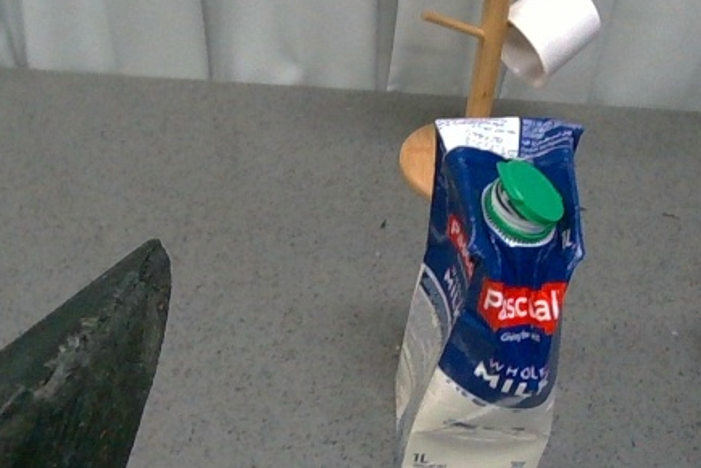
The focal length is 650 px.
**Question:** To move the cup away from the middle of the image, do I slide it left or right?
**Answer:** right

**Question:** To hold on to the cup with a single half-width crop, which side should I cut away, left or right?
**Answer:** left

